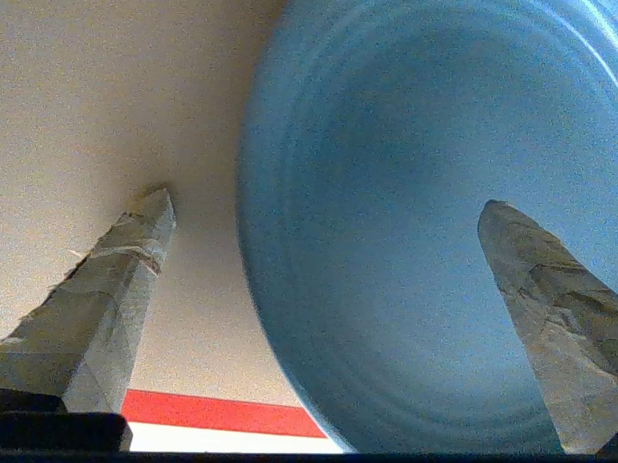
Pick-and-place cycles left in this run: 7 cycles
Input: How far apart are the surface at column 252, row 190 and the dish at column 427, row 192 in real space, point to point? I need it in millimeters. Format: JSON
Output: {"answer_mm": 61}
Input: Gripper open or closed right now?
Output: Open, fingers wide apart
Input: What's the z-distance of the surface at column 532, row 111 from the camera? I need it in millimeters. Format: JSON
Output: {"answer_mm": 160}
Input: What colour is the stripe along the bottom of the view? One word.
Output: Red
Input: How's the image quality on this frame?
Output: The image is grainy and a bit soft, with uneven lighting.
Input: Are the camera and the dish at column 427, row 192 less than 340 mm apart? Format: JSON
Output: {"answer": true}
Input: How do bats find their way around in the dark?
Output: Most bats use echolocation, making high-pitched calls and listening for the echoes.
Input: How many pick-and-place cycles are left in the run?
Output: There are 7 cycles left in the run.
